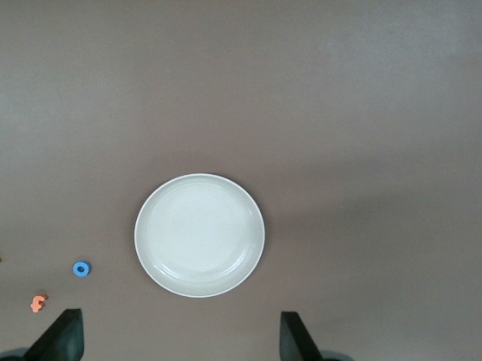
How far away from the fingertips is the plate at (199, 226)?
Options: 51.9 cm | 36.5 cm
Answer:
36.5 cm
